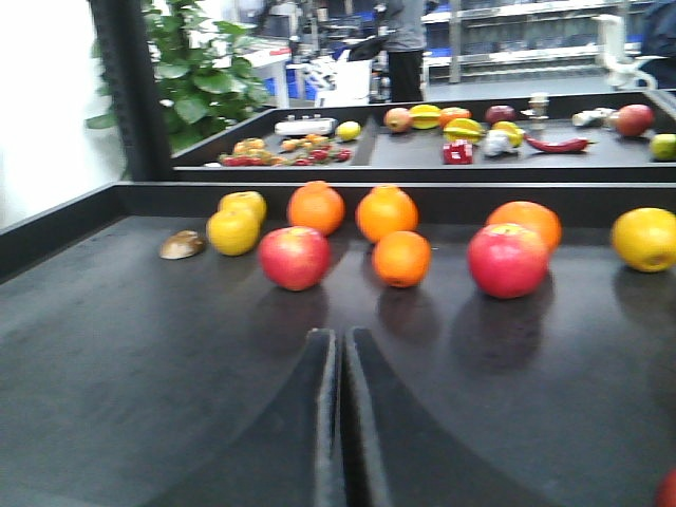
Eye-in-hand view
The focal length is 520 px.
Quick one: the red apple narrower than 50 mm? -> no
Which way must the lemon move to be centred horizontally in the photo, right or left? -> right
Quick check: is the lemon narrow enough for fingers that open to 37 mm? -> no
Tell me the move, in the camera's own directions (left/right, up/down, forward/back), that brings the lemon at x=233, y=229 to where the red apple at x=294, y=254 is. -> 109 mm right, 35 mm down, 144 mm back
